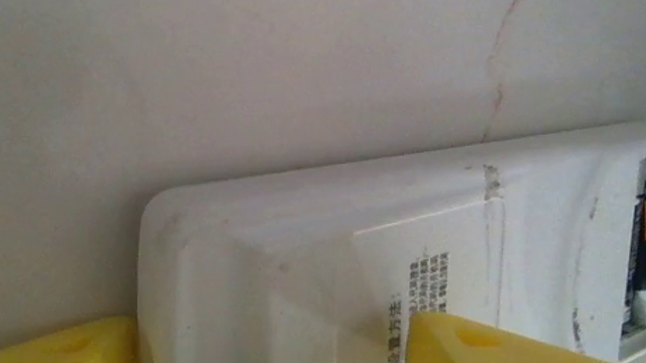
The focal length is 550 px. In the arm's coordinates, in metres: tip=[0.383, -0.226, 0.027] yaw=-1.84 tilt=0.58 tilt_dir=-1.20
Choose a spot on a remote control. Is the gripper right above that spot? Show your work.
Remote control: at (376, 276)
Spot straight below the gripper: (273, 340)
Gap right in the picture ≈ 0.011 m
Gap up in the picture ≈ 0.013 m
Picture right, in the arm's axes = (cos(yaw), sin(yaw)) = (cos(-1.84), sin(-1.84)) = (-0.266, -0.964)
Picture up, in the arm's axes = (-sin(yaw), cos(yaw)) = (0.964, -0.266)
Move = gap right · picture right + gap up · picture up = 0.011 · (-0.266, -0.964) + 0.013 · (0.964, -0.266) = (0.010, -0.014) m
Target = tip + move = (0.383, -0.226) + (0.010, -0.014) = (0.393, -0.240) m
Distance to move = √(0.010² + (-0.014)²) = 0.017 m
Lined up (within 0.02 m)? 0.017 < 0.02, so yes
